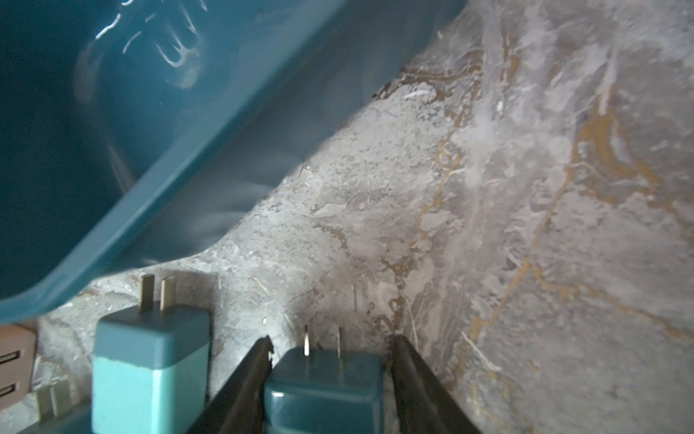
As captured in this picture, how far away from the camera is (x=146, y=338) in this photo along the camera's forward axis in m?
0.100

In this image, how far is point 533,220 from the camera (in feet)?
0.296

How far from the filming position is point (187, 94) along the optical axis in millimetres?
130

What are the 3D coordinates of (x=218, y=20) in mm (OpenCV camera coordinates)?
(-63, -96, 128)

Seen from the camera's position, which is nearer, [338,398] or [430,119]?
[338,398]

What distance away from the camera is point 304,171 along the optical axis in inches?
4.48

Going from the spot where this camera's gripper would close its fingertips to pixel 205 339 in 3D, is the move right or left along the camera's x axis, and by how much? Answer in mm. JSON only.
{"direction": "left", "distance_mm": 63}

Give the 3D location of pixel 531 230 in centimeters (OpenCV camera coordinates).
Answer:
(7.2, 0.5, 9.0)

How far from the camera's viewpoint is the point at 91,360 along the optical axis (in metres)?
0.141

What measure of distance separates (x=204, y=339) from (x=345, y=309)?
2.71 inches

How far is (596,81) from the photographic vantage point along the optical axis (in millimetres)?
87

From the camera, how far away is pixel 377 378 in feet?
0.277

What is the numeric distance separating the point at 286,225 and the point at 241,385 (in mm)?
61

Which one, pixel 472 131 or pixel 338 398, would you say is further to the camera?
pixel 472 131

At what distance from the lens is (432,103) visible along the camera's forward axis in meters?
0.101

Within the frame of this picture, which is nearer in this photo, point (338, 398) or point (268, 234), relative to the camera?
point (338, 398)

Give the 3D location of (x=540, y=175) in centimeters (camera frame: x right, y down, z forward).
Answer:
(7.6, -1.4, 9.0)

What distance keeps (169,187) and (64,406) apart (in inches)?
6.60

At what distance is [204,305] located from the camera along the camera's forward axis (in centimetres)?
12.4

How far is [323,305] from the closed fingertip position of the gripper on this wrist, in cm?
2.0

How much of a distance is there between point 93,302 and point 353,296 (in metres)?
0.156

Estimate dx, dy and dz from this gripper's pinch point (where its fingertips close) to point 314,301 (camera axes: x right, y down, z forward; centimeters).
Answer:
(-1.1, -1.5, 1.4)

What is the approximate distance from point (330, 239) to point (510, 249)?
0.071 meters

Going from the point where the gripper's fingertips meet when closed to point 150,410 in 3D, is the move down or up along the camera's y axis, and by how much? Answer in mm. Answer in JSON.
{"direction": "down", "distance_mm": 23}

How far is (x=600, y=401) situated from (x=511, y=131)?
93mm
